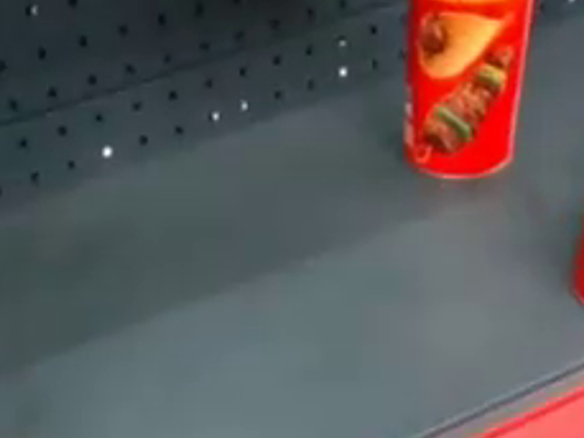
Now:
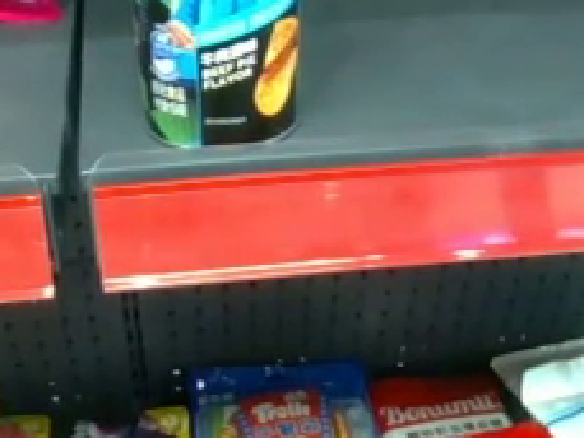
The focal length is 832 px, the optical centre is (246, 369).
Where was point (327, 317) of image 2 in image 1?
out of view
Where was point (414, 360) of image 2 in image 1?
out of view
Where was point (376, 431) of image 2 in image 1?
out of view
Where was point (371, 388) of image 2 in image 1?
out of view
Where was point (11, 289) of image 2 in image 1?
out of view
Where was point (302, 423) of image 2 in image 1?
out of view
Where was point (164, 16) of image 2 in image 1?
out of view
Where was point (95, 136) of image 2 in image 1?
out of view
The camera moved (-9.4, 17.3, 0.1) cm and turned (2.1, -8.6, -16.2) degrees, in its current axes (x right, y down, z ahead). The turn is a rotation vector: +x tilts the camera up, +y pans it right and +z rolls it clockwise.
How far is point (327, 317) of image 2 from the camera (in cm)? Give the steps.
In image 1: out of view, so can't triangulate
Depth by eye ≈ 76.7 cm
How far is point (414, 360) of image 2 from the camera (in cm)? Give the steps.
In image 1: out of view, so can't triangulate
Depth by eye ≈ 81.8 cm
